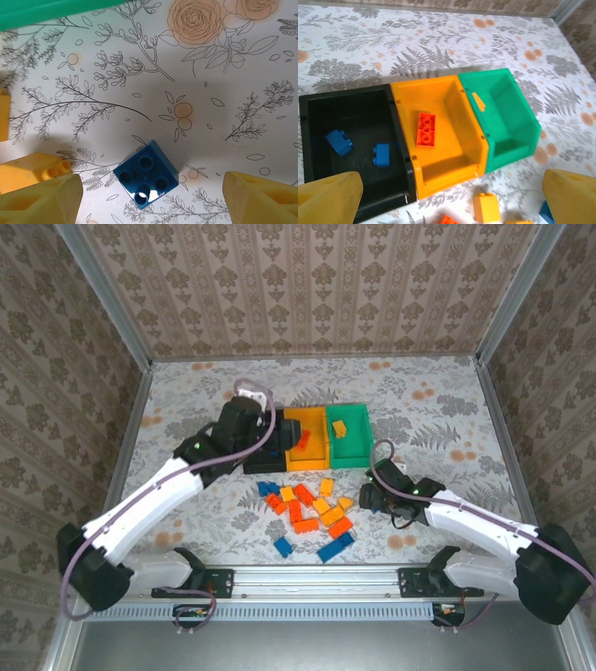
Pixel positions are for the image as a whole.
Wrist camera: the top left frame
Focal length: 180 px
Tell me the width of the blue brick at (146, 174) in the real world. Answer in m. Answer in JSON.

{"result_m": 0.035}

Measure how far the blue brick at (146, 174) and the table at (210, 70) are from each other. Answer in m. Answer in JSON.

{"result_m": 0.082}

